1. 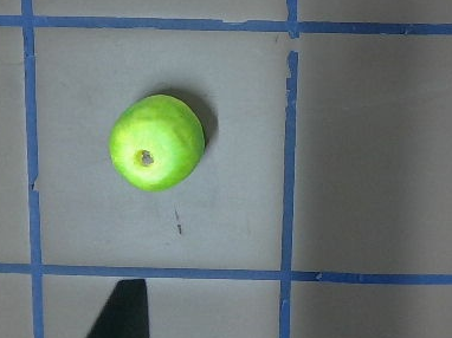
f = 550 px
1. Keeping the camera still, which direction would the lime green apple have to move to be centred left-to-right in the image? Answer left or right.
right
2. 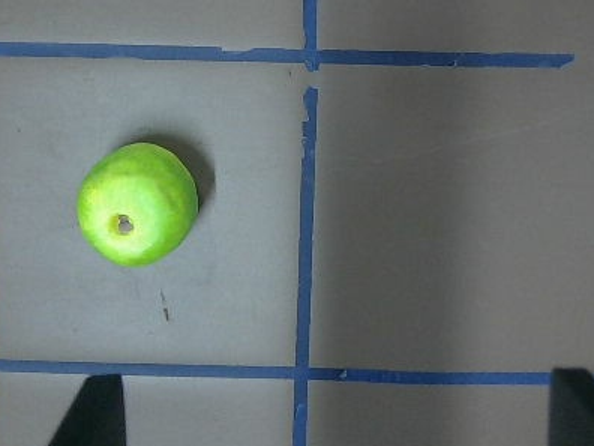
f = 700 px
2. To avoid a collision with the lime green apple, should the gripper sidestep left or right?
right
